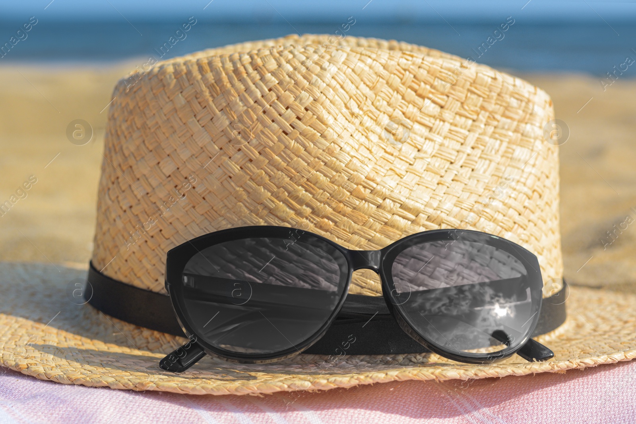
What size is the sunglasses at (x=315, y=296) along its longest edge (cm)? Format: JSON
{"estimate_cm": 14.2}
Pick the larger object: the dark tinted lens at (x=262, y=292) or the hat crown at (x=324, y=153). Format: JSON
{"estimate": "hat crown"}
Work out how long the black sunglasses frame at (x=352, y=264) is. In cm, please. Format: JSON
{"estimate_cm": 13.9}
How far away does the sunglasses at (x=315, y=296) sit from the point where this was shot (cm)? Format: JSON
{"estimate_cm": 24.7}
